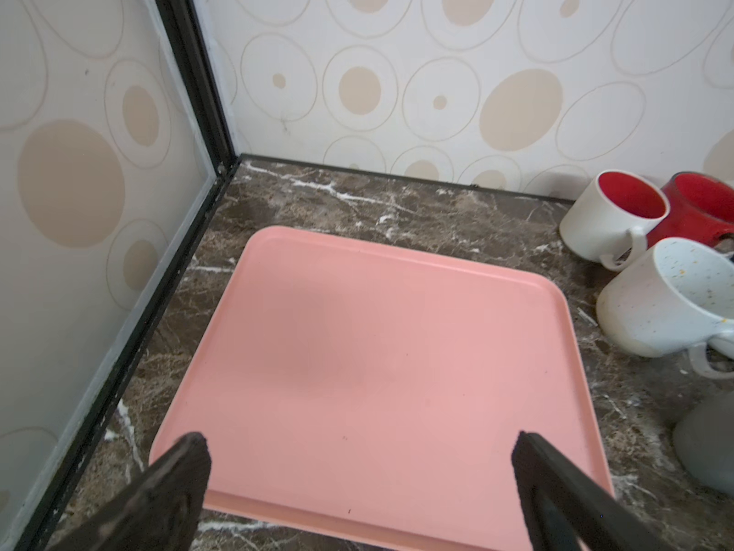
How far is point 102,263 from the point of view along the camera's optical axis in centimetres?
31.2

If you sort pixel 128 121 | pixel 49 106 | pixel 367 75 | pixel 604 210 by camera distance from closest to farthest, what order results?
pixel 49 106 → pixel 128 121 → pixel 604 210 → pixel 367 75

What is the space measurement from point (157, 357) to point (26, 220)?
0.144m

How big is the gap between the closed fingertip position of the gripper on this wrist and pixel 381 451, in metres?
0.197

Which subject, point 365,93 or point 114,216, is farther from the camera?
point 365,93

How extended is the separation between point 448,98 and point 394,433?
1.300 ft

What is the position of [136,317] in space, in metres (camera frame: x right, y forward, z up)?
(-0.276, 0.362, -0.046)

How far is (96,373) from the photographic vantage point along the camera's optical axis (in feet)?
1.045

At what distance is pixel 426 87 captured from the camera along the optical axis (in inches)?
16.28

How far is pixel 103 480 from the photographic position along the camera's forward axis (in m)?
0.239

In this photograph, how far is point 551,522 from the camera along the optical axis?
81 millimetres

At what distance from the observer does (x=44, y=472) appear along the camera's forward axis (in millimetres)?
270

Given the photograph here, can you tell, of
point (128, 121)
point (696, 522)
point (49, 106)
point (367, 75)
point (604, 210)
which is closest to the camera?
point (49, 106)

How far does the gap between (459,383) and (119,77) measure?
446mm

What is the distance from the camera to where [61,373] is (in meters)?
0.280

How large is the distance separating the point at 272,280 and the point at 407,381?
18.1 cm

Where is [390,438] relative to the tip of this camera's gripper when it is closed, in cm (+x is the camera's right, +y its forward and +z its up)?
(2.3, 18.0, -8.4)

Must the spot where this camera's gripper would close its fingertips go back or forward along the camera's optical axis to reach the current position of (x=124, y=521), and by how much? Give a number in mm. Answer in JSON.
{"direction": "back", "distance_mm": 33}

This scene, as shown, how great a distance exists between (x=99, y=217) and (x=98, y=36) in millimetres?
155

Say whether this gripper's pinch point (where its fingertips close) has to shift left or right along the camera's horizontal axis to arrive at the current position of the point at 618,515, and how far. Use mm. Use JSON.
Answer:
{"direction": "right", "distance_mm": 53}

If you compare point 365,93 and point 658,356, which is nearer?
point 658,356

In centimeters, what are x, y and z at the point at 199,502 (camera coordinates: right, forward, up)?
(-4.8, 8.7, -6.1)

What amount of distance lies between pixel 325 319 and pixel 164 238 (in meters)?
0.254

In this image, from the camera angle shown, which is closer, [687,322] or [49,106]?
[49,106]

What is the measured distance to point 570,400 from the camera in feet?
1.013

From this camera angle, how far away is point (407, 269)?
1.238 ft

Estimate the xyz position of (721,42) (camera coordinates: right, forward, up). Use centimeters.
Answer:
(39.9, 35.3, 24.6)
